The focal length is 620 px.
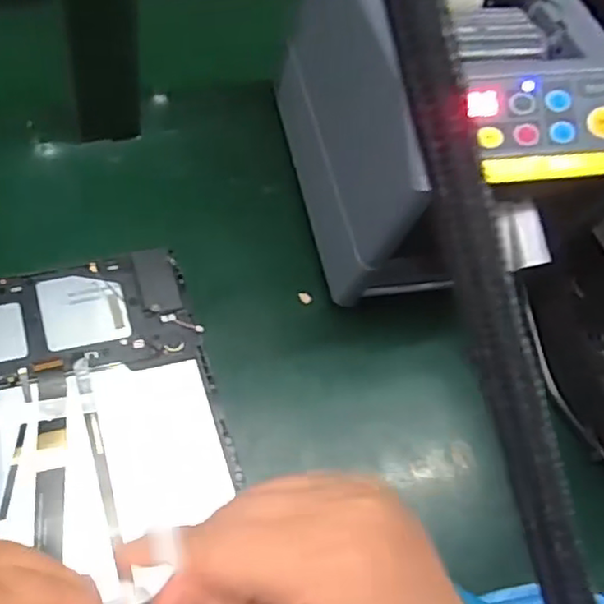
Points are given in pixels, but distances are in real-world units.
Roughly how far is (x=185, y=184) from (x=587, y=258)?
9.54 inches

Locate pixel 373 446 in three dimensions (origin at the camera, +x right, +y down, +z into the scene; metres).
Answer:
(0.036, 0.081, 0.348)

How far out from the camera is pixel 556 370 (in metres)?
0.39

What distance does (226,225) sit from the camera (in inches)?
16.17

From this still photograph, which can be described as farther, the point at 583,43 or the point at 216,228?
the point at 216,228

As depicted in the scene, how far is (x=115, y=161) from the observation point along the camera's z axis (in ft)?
1.35

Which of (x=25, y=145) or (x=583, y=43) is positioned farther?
(x=25, y=145)

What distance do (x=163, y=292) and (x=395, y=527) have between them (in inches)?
6.99

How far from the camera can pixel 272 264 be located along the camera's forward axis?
404 millimetres

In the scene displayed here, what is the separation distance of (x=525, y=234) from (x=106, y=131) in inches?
10.30

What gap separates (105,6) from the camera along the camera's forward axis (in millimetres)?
347

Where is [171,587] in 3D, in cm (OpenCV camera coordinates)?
(-3.7, 8.0, 16.0)

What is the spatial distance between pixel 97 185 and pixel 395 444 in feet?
0.81

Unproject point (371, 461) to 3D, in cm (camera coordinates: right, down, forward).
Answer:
(3.5, 8.9, 34.4)

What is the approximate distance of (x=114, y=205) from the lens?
0.40 meters

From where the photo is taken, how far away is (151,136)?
0.43 m

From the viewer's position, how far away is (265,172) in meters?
0.43

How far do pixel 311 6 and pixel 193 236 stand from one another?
142 mm

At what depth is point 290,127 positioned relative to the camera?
0.44 m

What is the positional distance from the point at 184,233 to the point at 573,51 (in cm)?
21.7

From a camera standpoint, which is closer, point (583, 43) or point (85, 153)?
point (583, 43)
